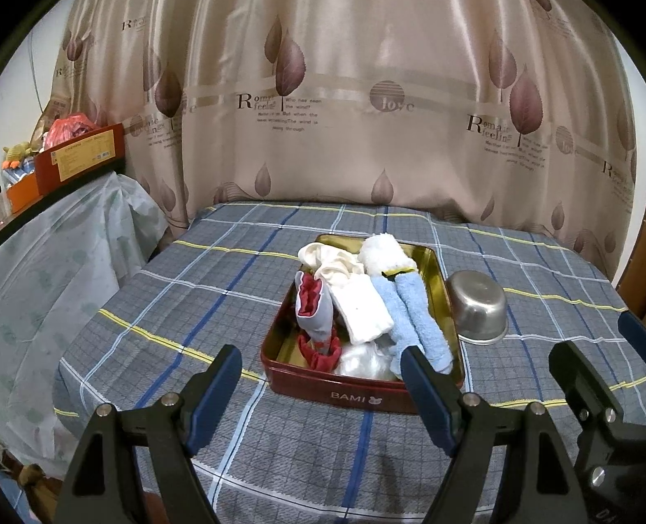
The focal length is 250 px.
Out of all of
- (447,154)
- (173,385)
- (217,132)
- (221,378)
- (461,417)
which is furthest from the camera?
(217,132)

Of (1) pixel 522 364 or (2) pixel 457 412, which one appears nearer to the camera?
(2) pixel 457 412

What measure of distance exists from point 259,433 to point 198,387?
0.139m

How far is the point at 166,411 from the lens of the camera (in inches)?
2.33

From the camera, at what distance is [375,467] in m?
0.146

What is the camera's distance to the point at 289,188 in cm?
59.0

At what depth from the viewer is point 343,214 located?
0.561 metres

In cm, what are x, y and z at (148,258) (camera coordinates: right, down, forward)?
(-66.6, -2.3, 80.1)

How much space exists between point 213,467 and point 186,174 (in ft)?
2.007

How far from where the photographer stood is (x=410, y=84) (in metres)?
0.426

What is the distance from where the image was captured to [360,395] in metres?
0.184

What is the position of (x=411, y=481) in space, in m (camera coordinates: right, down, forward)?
(0.071, 0.170, 0.132)

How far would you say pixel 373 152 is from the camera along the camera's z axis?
20.46 inches

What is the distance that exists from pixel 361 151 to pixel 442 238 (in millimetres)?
256

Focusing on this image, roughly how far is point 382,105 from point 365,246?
0.371 meters

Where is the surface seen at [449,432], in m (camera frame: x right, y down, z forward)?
(0.039, 0.052, 0.058)

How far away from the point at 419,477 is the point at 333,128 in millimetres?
585

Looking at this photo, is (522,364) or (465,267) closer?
(522,364)

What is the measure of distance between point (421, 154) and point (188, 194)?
0.573 meters

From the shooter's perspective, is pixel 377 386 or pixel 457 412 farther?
pixel 377 386

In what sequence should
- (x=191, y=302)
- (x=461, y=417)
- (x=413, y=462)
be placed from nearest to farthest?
(x=461, y=417)
(x=413, y=462)
(x=191, y=302)

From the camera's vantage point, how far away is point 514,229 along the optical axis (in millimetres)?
532

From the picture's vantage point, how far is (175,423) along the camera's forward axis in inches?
2.26
